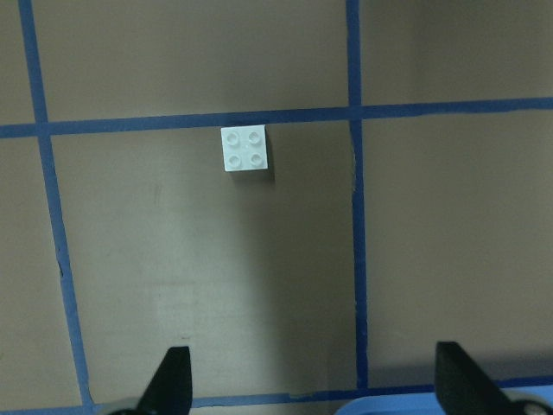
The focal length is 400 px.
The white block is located 17.3 cm from the end effector's fingertips.
